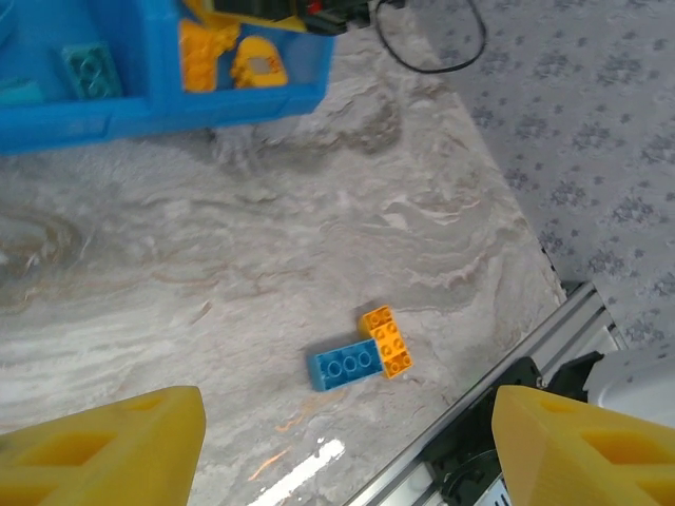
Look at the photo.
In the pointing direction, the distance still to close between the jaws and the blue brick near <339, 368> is 0.21m.
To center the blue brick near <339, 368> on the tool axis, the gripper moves 0.01m left and 0.17m down.
